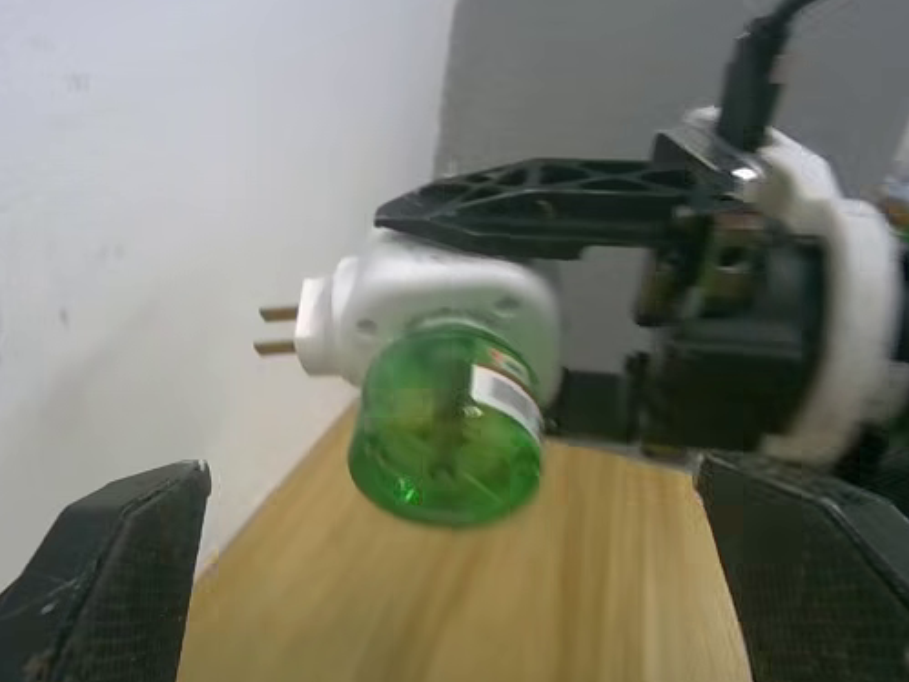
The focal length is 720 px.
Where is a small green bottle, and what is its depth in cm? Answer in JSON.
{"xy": [449, 436], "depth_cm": 13.8}
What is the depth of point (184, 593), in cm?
9.0
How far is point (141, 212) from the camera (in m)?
0.274
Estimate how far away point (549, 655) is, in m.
0.364
